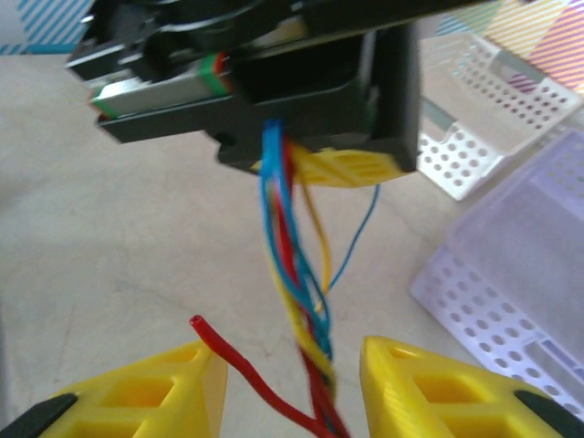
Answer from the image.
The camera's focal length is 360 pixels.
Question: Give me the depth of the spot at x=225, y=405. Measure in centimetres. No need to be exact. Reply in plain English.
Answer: 23 centimeters from the camera.

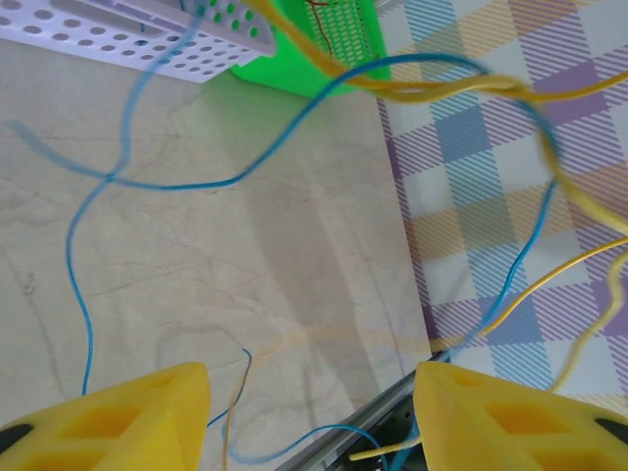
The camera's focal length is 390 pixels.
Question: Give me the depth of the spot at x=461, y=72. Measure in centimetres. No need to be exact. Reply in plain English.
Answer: 73 centimeters from the camera.

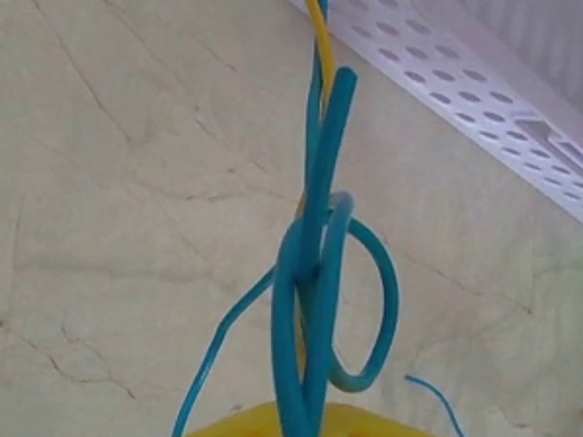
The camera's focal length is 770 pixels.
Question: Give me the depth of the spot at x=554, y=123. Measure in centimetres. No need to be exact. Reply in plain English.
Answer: 23 centimeters from the camera.

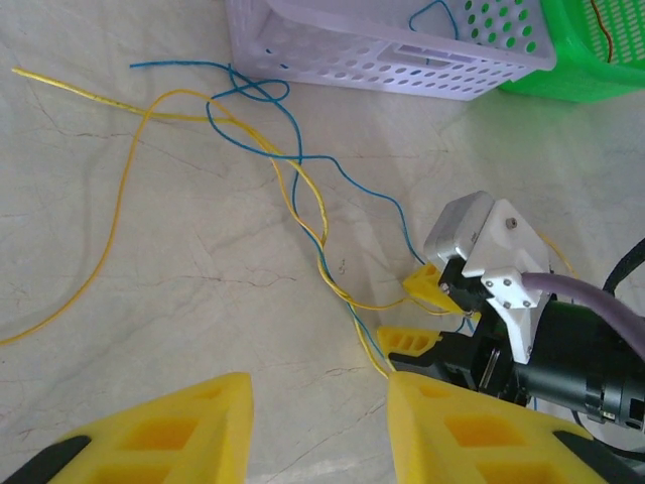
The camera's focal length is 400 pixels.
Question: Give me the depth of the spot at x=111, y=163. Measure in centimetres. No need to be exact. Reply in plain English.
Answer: 23 centimeters from the camera.

